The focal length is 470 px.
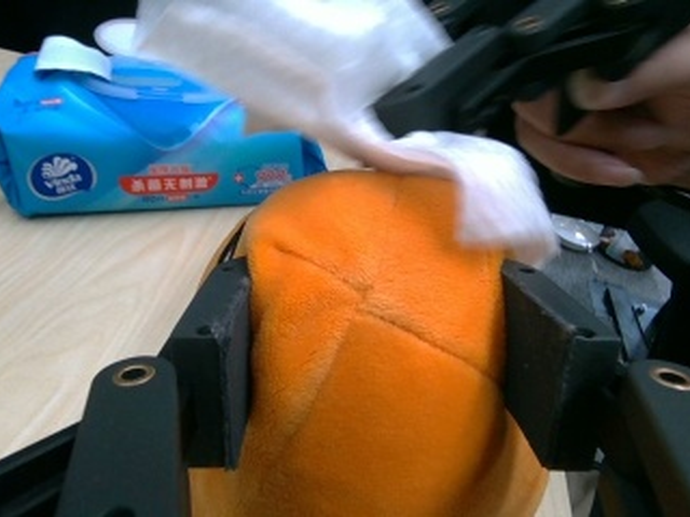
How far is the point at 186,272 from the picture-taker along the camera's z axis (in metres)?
0.271

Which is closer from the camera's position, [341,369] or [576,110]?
[341,369]

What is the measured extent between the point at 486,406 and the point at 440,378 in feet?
0.035

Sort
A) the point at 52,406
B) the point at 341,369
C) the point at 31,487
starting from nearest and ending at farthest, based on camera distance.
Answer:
the point at 31,487 → the point at 341,369 → the point at 52,406

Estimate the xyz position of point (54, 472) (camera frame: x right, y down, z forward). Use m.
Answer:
(-0.038, 0.028, 0.059)

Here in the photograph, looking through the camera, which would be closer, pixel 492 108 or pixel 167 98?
pixel 492 108

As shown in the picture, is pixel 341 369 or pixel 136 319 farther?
pixel 136 319

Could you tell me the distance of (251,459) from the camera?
83 mm

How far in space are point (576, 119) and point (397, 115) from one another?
0.081 metres

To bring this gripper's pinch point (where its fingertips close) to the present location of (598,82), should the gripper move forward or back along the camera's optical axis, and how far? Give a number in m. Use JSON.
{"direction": "forward", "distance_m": 0.021}

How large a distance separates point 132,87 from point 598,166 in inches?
10.35

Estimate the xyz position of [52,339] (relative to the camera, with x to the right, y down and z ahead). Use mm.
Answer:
(-142, 39, 221)

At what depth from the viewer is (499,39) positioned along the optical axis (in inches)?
4.49

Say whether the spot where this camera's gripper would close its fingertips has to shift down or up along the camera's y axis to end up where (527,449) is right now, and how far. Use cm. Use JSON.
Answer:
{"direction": "down", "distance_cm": 3.0}

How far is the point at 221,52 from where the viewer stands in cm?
9.3

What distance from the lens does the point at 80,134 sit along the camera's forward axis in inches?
10.42

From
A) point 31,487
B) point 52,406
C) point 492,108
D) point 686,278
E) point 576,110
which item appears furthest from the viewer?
point 686,278

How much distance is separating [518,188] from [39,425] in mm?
203

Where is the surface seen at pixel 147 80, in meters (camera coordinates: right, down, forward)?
(-0.127, -0.115, 0.296)

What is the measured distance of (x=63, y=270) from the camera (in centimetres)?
25.7

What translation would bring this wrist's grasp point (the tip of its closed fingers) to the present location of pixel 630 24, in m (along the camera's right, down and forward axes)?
(0.068, -0.068, 0.009)

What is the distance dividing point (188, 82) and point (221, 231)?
0.101 meters

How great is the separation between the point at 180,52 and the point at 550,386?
0.091m

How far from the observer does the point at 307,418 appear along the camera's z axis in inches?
3.19

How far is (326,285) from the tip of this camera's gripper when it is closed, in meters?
0.029

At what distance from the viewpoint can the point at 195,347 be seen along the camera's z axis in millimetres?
69

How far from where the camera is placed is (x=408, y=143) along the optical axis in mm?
108
